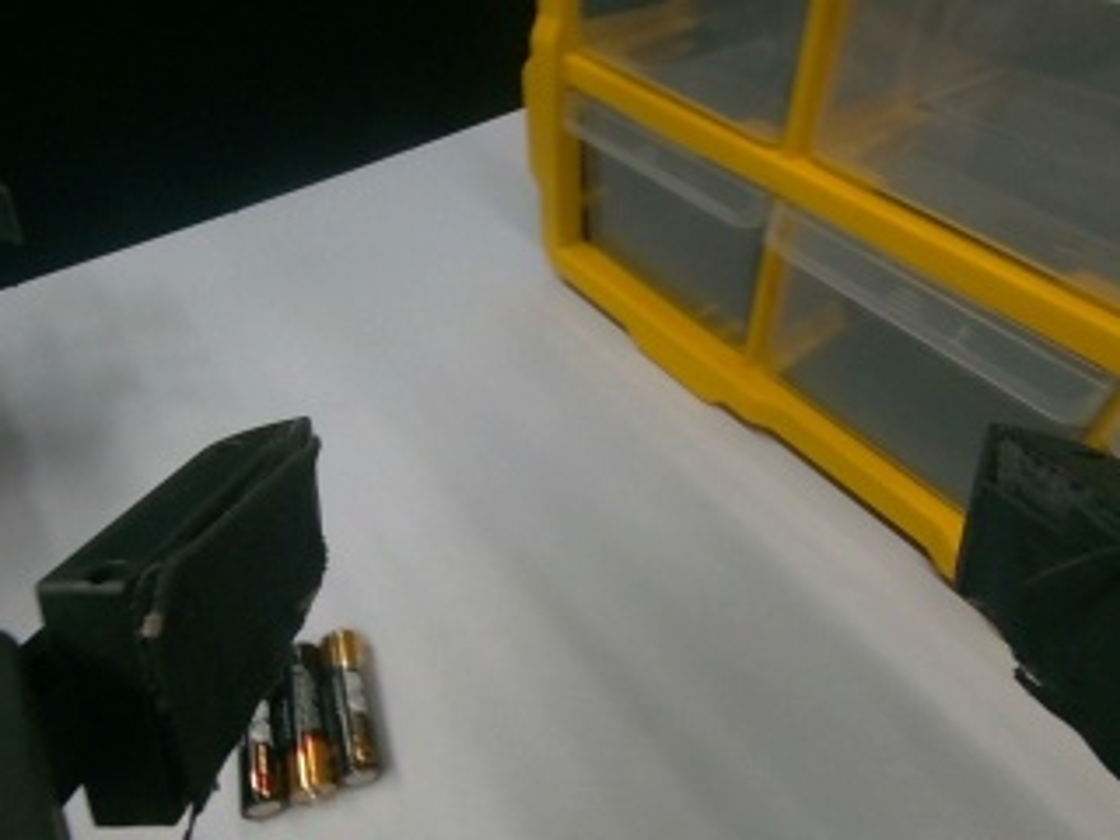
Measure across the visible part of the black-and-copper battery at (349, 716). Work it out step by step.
Physical size: about 4.9 cm
Edges: (338, 631), (358, 783)
Size in pixels = sqrt((358 - 338)^2 + (783 - 631)^2) = 153 px
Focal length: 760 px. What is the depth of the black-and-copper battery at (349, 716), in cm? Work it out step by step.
Depth = focal length * physical size / size in pixels = 760 * 4.9 / 153 = 24.3 cm
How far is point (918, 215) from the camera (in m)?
0.229
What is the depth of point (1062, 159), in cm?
18.8
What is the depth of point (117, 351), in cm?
38.1
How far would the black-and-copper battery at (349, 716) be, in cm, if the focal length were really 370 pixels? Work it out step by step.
Depth = focal length * physical size / size in pixels = 370 * 4.9 / 153 = 11.8 cm
